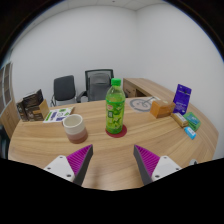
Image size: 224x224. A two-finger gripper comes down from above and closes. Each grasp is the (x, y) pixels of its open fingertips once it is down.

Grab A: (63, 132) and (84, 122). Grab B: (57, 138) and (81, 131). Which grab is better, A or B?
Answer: A

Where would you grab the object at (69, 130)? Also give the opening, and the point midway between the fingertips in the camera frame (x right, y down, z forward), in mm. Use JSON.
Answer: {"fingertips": [[63, 131], [85, 123]], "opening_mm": 90, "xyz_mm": [-136, 57, 289]}

